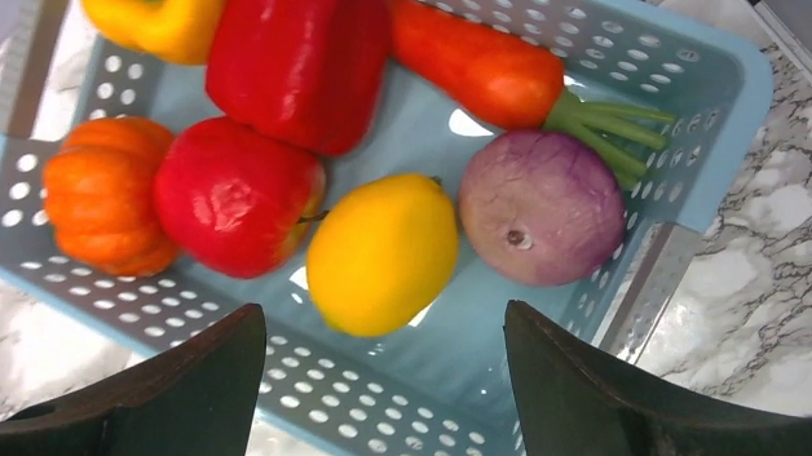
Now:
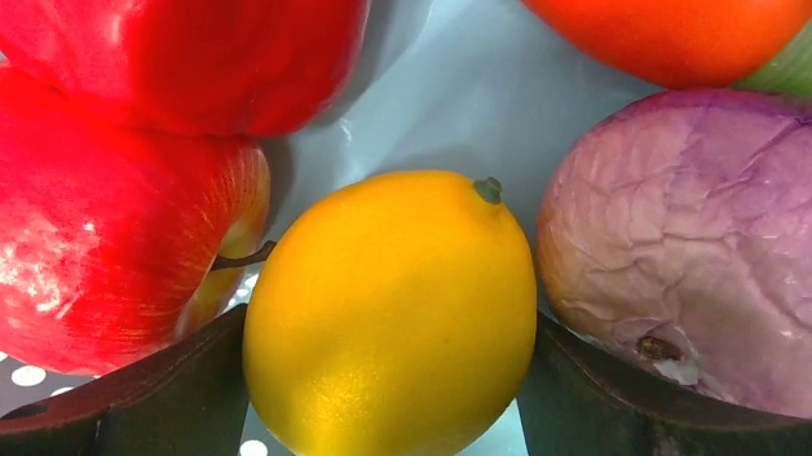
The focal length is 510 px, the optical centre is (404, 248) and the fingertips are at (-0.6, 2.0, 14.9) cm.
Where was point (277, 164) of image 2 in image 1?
[327, 175]
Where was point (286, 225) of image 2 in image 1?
[333, 203]
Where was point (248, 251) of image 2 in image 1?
[313, 215]
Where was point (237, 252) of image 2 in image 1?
[308, 215]
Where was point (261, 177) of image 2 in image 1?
[322, 179]
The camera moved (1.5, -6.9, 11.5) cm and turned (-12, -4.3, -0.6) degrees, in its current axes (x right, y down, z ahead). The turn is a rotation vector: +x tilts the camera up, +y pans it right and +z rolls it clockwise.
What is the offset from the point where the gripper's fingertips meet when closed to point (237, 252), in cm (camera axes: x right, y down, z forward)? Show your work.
Match in image 1: (308, 215)
Lens distortion: small
Corrected for the turn = (308, 215) rotated by (12, 4.3, 0.6) degrees = (345, 105)
Shift in y = 105 − 252 = -147 px
Pixels from centre = 105 − 248 = -143 px
Depth = (focal length × move down − pixels from centre × move ahead) / shift = (510 × (-6.9) − (-143) × 11.5) / (-147) = (-3519 − (-1644.5)) / (-147) = -1874.5 / (-147) = 12.8 cm
Right of the camera = (x − centre x) × depth / focal length = (237 − 404) × 12.8 / 510 = -4.2 cm
Down from the camera = (y − centre y) × depth / focal length = (252 − 248) × 12.8 / 510 = 0.1 cm
Offset = (right, down, depth) − fingertips = (-4.2, 0.1, 12.8) − (-0.6, 2.0, 14.9) = (-3.6, -1.9, -2.1) cm
Between the fingers? no
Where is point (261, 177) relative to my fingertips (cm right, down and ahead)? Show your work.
Match in image 1: (322, 179)
Lens distortion: small
Corrected for the turn = (322, 179) rotated by (12, 4.3, 0.6) degrees = (359, 66)
Shift in y = 66 − 177 = -111 px
Pixels from centre = 66 − 248 = -182 px
Depth = (focal length × move down − pixels from centre × move ahead) / shift = (510 × (-6.9) − (-182) × 11.5) / (-111) = (-3519 − (-2093)) / (-111) = -1426 / (-111) = 12.8 cm
Right of the camera = (x − centre x) × depth / focal length = (261 − 404) × 12.8 / 510 = -3.6 cm
Down from the camera = (y − centre y) × depth / focal length = (177 − 248) × 12.8 / 510 = -1.8 cm
Offset = (right, down, depth) − fingertips = (-3.6, -1.8, 12.8) − (-0.6, 2.0, 14.9) = (-3.0, -3.8, -2.1) cm
Between the fingers? no
